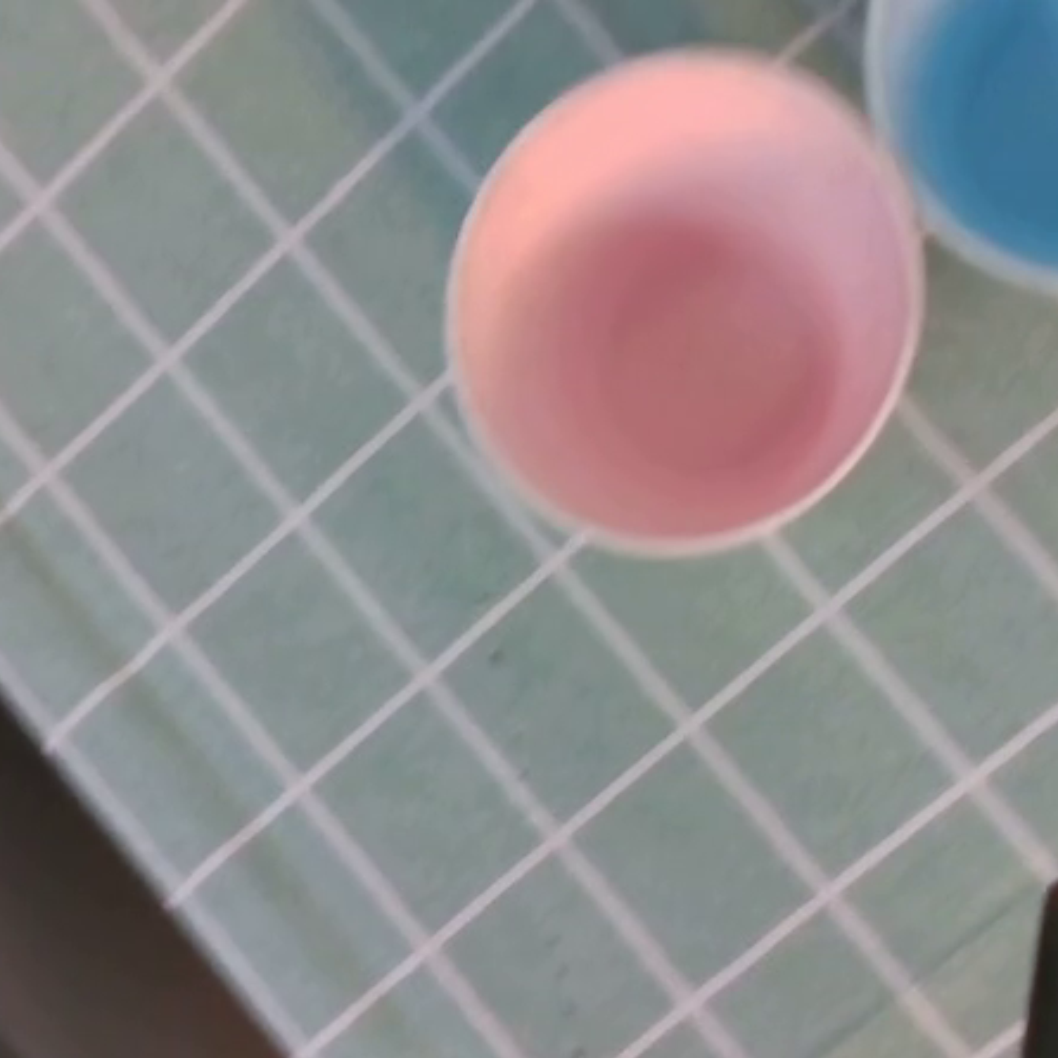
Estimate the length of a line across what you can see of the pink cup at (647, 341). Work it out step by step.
Physical span ≈ 8.1 cm
Endpoints: (519, 484), (853, 114)
Span in pixels = √((853 - 519)² + (484 - 114)²) = 498 px
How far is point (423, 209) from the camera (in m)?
0.336
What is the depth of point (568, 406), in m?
0.306
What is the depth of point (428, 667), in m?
0.341
